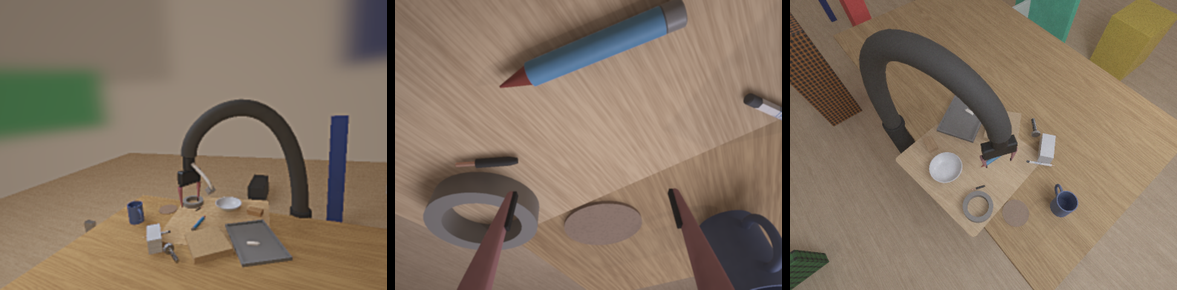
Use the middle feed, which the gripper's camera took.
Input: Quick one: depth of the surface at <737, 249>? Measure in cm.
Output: 28
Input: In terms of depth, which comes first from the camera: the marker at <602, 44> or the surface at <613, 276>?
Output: marker at <602, 44>
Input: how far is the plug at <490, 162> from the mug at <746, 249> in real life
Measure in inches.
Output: 11
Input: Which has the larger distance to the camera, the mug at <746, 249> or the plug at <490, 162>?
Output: mug
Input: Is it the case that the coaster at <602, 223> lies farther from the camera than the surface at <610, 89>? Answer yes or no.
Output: Yes.
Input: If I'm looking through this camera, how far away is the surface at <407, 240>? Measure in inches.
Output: 82
